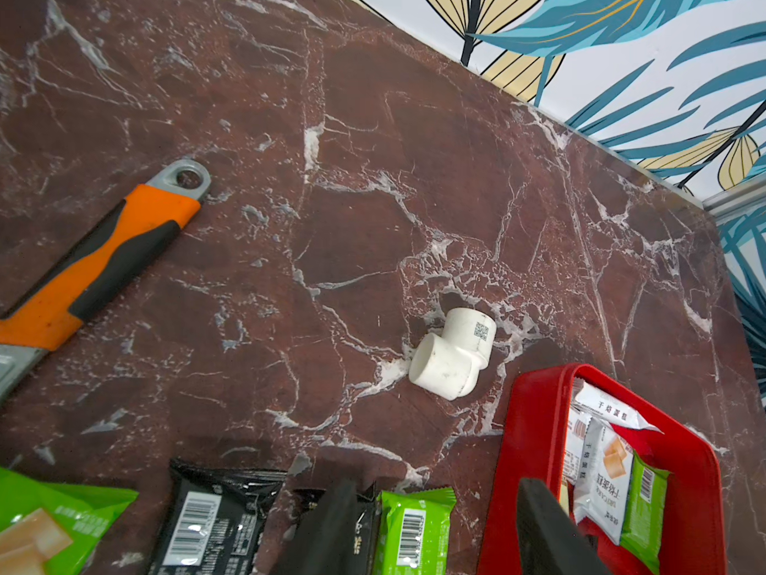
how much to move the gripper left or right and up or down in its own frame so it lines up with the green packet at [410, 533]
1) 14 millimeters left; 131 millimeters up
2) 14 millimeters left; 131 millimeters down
2
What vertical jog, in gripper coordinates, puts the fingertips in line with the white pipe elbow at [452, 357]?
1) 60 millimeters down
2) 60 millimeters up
1
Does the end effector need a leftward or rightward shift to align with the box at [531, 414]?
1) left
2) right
2
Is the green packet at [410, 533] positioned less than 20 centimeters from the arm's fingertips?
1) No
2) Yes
2
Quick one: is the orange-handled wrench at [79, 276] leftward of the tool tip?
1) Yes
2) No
1
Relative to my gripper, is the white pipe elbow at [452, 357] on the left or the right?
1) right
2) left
1
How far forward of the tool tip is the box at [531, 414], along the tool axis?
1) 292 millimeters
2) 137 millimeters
2
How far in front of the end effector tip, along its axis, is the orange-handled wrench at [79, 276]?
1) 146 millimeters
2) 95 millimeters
2
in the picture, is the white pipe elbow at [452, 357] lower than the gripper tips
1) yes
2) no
2
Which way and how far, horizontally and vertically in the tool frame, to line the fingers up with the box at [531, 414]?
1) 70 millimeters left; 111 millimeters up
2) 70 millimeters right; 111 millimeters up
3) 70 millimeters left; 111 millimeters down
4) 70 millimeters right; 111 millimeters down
4
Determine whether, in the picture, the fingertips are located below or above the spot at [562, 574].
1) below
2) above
2
